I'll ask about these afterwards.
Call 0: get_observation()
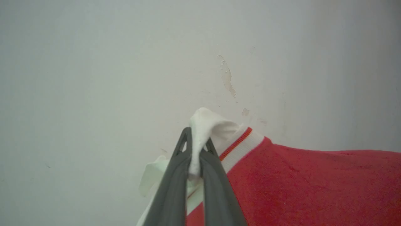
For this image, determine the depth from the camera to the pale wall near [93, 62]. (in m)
0.251 metres
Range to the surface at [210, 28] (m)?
0.302 metres
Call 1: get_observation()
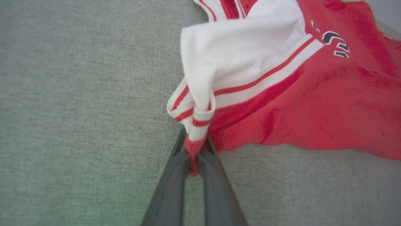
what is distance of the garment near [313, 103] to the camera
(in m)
0.134 metres
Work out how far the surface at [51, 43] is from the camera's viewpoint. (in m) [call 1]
0.098 metres
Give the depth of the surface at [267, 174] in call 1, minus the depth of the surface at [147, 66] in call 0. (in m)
-0.155 metres
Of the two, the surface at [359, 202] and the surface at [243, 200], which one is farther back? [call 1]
The surface at [359, 202]
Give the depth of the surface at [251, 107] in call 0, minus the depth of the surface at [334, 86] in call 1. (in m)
0.170 metres
